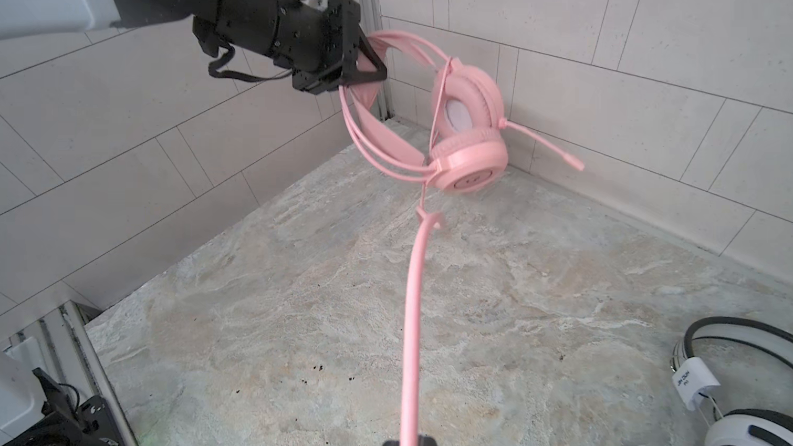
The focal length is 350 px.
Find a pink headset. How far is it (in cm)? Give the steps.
Position in the image: (467, 158)
Edges: (430, 186), (489, 76)
Size in the image = sqrt((489 - 430)^2 + (186 - 76)^2) = 125 px
Physical size ≈ 14.8 cm
Depth = focal length * physical size / size in the image = 350 * 14.8 / 125 = 41.4 cm
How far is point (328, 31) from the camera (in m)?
0.365
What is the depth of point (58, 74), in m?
0.476
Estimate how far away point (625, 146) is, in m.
0.566
